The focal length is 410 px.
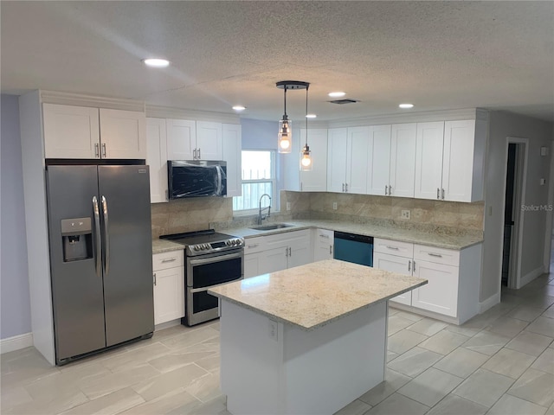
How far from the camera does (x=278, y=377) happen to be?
2557 millimetres

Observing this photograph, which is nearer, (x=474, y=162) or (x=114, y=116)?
(x=114, y=116)

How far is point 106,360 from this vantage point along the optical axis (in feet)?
12.1

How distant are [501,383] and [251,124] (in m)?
4.05

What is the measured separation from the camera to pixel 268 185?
19.7 ft

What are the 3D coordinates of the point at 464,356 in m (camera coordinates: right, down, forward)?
(1.72, 1.37, 3.77)

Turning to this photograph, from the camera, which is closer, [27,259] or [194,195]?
[27,259]

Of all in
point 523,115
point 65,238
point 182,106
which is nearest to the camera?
point 65,238

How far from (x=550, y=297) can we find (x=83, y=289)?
556 centimetres

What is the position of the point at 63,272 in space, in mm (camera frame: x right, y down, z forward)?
(-1808, 554, 3475)

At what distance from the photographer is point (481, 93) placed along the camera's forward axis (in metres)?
3.40

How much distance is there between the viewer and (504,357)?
147 inches

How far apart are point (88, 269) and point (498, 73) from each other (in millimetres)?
3498

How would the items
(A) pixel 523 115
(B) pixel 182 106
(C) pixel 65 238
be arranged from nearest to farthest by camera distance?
(C) pixel 65 238
(B) pixel 182 106
(A) pixel 523 115

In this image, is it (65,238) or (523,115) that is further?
(523,115)

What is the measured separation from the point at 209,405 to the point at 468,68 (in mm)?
2866

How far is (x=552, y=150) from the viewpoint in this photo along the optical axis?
6195 mm

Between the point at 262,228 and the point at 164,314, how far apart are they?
5.90 feet

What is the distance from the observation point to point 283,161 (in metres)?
6.09

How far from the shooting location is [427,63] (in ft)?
7.68

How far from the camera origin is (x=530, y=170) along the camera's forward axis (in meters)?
5.65

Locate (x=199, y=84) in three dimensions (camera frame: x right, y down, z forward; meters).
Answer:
(-0.57, -0.90, 3.00)

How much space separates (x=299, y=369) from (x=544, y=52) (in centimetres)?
228
